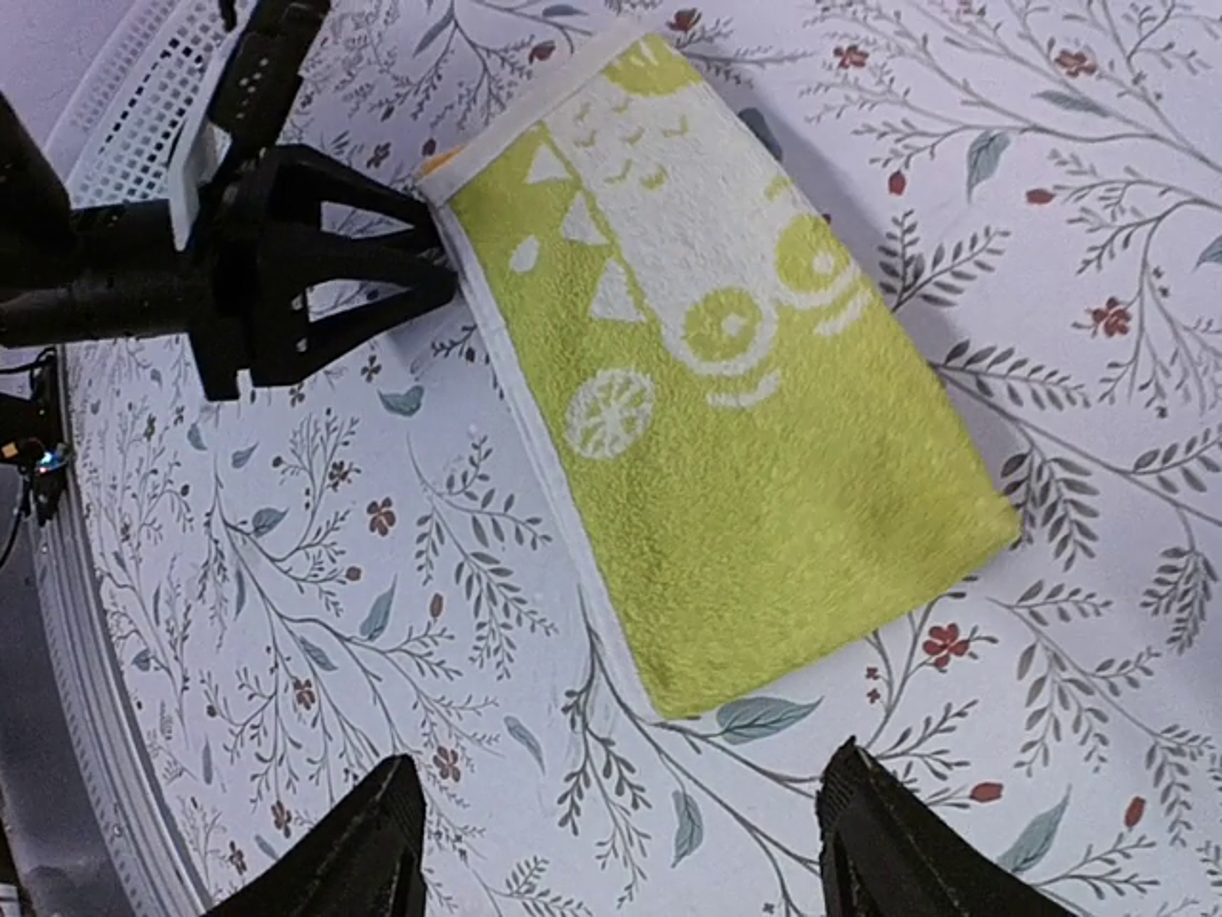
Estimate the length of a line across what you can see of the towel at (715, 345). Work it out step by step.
Actual size: about 12.2 cm
Edges: (531, 454), (856, 264)
Size in pixels = sqrt((856 - 531)^2 + (454 - 264)^2) = 376 px
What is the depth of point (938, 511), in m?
0.161
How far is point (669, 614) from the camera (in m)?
0.189
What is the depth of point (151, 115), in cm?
35.3
